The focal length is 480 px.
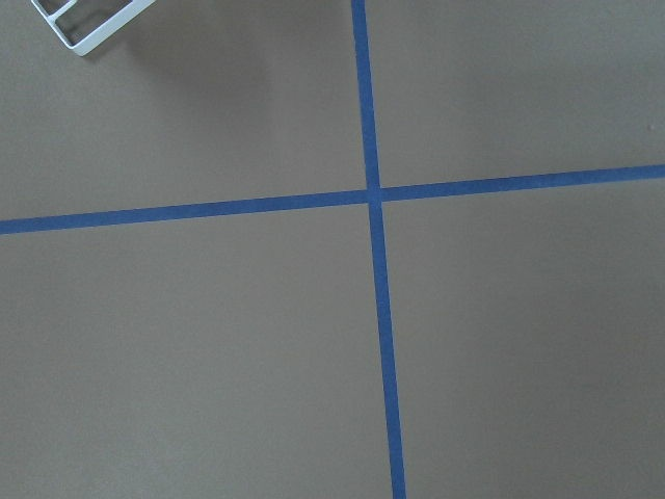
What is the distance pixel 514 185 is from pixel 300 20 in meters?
0.195

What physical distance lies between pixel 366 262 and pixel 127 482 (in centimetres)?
24.2

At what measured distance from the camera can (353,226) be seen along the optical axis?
35.3 centimetres

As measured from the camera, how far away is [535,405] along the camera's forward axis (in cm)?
35.6

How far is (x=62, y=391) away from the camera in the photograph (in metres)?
0.357

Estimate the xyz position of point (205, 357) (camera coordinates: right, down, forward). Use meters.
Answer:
(-0.094, 0.077, 0.356)

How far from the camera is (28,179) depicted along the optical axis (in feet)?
1.157

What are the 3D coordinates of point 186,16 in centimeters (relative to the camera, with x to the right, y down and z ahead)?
(-10.6, -17.0, 34.8)

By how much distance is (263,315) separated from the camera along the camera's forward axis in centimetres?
35.5

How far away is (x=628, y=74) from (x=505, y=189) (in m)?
0.122

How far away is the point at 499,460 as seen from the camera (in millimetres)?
357

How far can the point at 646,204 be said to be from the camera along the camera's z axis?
0.352 m

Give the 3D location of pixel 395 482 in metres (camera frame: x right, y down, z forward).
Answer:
(0.046, 0.171, 0.358)

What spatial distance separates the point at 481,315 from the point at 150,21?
321mm

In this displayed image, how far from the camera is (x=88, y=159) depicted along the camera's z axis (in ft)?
1.154

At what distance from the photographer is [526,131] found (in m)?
0.350

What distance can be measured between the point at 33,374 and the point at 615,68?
0.481 m

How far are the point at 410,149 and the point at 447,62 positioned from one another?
0.067 m
